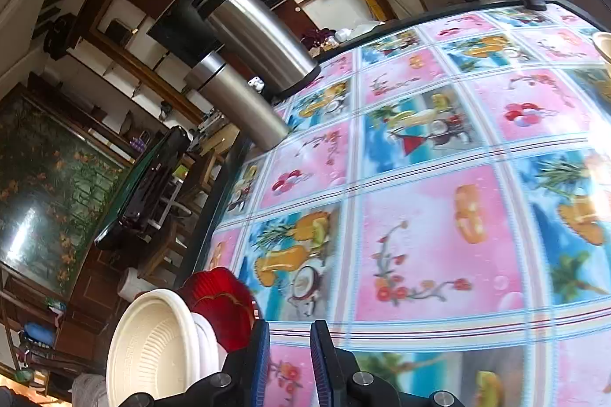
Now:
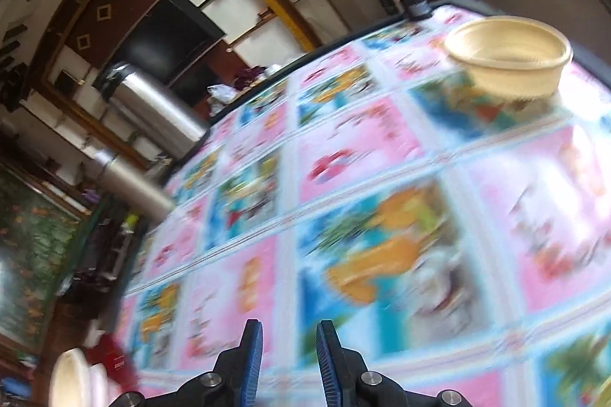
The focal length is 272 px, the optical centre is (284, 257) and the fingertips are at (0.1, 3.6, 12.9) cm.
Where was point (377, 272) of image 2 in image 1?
[598, 218]
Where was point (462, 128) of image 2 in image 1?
out of view
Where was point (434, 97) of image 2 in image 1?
[587, 84]
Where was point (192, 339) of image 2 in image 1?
[379, 277]
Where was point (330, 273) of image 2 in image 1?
[560, 212]
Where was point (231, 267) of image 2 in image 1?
[430, 193]
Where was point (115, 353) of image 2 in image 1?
[226, 296]
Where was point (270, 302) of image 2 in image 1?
[506, 234]
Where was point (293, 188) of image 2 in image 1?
[489, 125]
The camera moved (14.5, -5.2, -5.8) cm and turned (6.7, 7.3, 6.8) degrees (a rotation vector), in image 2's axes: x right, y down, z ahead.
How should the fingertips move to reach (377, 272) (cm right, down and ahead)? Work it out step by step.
Match in image 1: (598, 218)
Lens distortion: too large to triangulate
Depth by eye ≈ 17.6 cm
Right of the camera ≈ 6.3 cm
Down from the camera ≈ 1.0 cm
Offset = (right, down, depth) - fingertips = (6.3, 1.0, 17.6) - (0.1, 3.6, 12.9) = (6.2, -2.6, 4.7) cm
Between the fingers? no
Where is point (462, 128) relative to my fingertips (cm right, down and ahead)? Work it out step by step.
Match in image 1: out of view, so can't triangulate
Depth by eye ≈ 17.9 cm
Right of the camera ≈ 15.4 cm
Down from the camera ≈ -11.2 cm
Offset = (right, down, depth) - fingertips = (15.4, -11.2, 17.9) - (0.1, 3.6, 12.9) = (15.3, -14.8, 5.0) cm
Between the fingers? no
